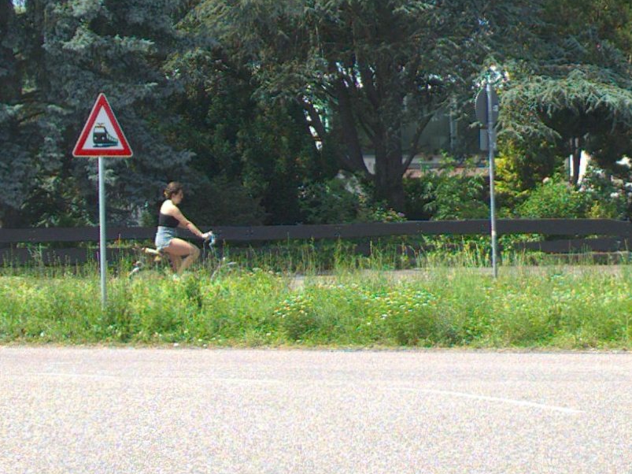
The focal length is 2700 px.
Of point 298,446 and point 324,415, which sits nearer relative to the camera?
point 298,446

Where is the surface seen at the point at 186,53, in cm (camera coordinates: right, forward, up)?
(-271, 5626, 379)

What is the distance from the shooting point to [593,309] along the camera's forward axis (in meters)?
28.9

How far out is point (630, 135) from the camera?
59643 millimetres

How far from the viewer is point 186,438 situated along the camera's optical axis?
48.9 ft

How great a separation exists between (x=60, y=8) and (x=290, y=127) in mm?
7187

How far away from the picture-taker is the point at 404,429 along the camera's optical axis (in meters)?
15.5

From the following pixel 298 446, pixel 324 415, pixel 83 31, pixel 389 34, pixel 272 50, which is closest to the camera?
pixel 298 446

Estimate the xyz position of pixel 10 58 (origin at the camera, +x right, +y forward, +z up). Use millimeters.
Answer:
(-5612, 49683, 3248)

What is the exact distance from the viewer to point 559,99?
54.1 metres

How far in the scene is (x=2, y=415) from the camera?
16.7 m

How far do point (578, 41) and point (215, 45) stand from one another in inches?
378

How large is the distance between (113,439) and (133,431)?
51 centimetres

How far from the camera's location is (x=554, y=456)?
13963 millimetres

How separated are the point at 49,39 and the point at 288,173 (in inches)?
284

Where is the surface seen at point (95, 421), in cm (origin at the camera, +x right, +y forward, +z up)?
(-130, 1602, -109)

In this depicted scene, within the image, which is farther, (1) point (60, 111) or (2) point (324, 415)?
(1) point (60, 111)

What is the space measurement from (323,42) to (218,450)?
40.6m

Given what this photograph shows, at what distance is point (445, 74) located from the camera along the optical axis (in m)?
62.8

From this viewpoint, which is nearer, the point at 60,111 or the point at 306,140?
the point at 60,111

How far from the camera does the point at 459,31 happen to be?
56151 mm

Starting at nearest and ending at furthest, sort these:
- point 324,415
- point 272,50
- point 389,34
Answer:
1. point 324,415
2. point 272,50
3. point 389,34

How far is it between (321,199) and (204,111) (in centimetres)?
307
